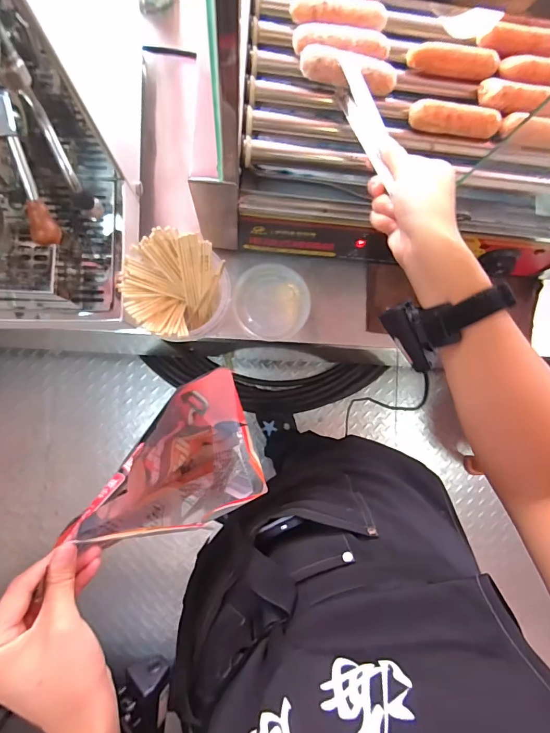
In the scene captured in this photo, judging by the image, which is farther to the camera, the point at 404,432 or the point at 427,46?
the point at 404,432

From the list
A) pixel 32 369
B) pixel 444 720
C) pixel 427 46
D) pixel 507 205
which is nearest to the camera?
pixel 444 720

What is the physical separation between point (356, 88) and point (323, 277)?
0.275m

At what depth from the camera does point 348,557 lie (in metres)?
0.385

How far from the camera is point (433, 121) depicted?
449 millimetres

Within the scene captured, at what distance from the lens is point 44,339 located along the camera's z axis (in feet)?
4.336

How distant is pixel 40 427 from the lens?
4.279ft

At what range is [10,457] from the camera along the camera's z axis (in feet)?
4.218

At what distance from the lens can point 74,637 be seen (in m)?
0.280

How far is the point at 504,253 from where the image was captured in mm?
557

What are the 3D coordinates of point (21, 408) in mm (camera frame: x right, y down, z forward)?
(-838, 140, 1315)

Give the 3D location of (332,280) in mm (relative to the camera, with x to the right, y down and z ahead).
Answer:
(92, -139, 646)

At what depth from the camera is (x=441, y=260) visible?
1.061 ft

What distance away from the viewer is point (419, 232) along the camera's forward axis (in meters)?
0.334

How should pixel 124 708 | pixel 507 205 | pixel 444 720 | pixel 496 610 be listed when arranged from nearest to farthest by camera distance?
pixel 444 720 → pixel 496 610 → pixel 124 708 → pixel 507 205

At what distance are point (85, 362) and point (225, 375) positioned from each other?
1.070 meters

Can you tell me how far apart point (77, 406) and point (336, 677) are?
50.88 inches

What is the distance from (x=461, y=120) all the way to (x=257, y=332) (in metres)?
0.370

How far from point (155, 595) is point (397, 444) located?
0.926m

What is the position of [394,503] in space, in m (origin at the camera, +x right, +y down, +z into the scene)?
(0.137, 0.158, 0.457)

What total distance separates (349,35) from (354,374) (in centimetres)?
101.6

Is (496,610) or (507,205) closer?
(496,610)

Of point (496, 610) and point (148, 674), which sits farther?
point (148, 674)
